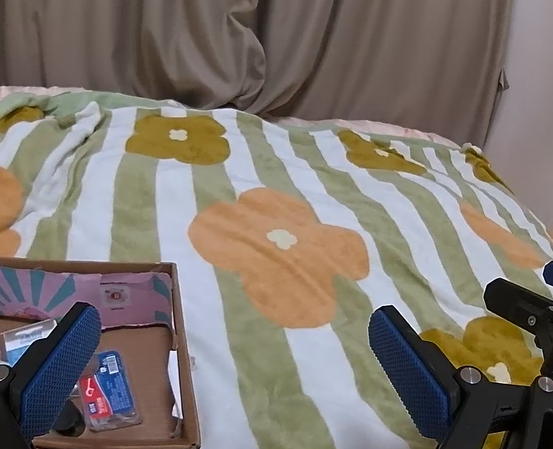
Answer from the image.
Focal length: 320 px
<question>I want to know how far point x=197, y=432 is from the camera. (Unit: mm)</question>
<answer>Roughly 170 millimetres</answer>
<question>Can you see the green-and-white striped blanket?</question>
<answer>Yes</answer>
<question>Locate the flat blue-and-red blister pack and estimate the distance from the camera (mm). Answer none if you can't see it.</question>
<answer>x=109, y=389, 230 millimetres</answer>
